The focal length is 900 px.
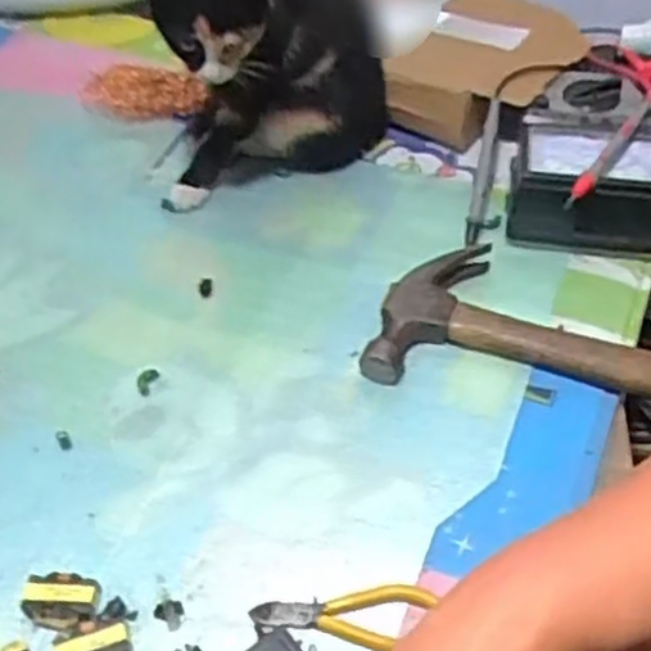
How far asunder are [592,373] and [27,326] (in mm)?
398

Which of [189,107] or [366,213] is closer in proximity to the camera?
[366,213]

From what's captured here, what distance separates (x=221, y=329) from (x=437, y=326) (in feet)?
0.502

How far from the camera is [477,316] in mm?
616

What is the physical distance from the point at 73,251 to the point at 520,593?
1.671 feet

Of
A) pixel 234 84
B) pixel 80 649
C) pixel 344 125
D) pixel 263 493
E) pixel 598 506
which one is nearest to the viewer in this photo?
pixel 598 506

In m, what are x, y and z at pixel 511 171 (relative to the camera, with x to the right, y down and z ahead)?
(0.146, -0.120, 0.716)

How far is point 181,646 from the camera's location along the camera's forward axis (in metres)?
0.488

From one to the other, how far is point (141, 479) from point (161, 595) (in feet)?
0.276

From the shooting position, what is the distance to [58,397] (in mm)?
609

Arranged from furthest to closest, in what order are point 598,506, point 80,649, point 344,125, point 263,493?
point 344,125
point 263,493
point 80,649
point 598,506

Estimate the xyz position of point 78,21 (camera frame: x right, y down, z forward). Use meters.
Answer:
(-0.245, -0.301, 0.912)

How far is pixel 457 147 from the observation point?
768mm

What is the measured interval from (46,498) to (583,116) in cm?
49.6

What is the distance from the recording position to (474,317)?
61.6 cm

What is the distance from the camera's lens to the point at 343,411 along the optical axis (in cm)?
58.9

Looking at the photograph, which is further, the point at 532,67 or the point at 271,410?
the point at 532,67

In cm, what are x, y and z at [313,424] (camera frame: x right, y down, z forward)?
(-0.8, 6.4, 58.2)

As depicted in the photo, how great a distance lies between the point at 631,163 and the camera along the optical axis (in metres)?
0.683

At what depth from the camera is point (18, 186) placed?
749 mm

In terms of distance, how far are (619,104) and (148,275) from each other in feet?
1.307

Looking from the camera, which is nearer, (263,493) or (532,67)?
(263,493)

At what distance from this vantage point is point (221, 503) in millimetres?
549
